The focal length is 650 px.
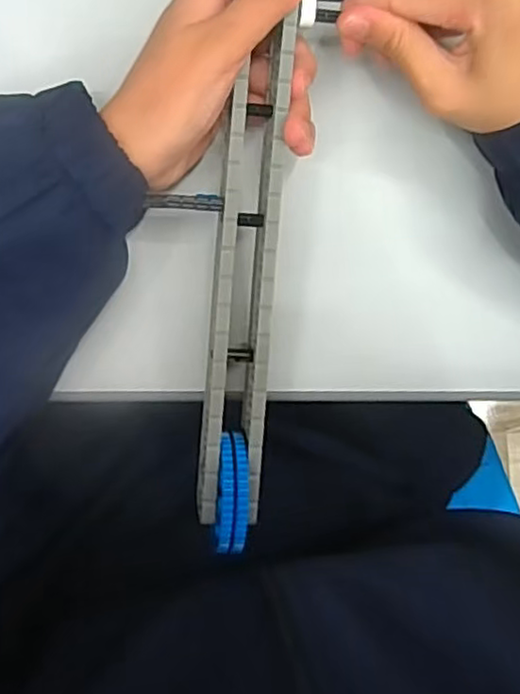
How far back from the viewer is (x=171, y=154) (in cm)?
25.8

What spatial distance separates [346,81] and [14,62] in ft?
0.56

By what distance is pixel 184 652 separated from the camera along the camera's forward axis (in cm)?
24.2

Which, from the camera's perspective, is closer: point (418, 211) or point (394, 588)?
point (394, 588)

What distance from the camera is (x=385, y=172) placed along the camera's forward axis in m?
0.33

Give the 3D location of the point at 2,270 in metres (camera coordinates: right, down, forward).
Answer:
(-0.103, -0.031, 0.252)

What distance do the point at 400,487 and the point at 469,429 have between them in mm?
101

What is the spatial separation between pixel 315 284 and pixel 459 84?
118mm

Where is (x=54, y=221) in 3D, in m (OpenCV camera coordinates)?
(-0.082, -0.050, 0.248)

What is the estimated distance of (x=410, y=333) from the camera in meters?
0.34

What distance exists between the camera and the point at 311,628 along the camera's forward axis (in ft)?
0.78

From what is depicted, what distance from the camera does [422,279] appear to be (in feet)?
1.11

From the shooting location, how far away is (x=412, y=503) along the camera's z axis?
1.413ft

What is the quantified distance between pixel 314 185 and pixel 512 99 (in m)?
0.10

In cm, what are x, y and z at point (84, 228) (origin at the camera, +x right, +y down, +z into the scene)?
(-7.2, -4.9, 25.7)

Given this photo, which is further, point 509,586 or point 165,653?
point 509,586

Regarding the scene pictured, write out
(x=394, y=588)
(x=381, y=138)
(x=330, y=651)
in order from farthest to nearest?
(x=381, y=138) → (x=394, y=588) → (x=330, y=651)

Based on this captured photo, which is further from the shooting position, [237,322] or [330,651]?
[237,322]

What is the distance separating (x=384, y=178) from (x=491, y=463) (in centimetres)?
26.0

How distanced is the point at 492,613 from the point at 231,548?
105 millimetres

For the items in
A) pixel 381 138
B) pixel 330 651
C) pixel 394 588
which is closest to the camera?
pixel 330 651

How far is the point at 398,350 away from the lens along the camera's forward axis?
34.2 centimetres

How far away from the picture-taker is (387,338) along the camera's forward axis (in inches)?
13.42
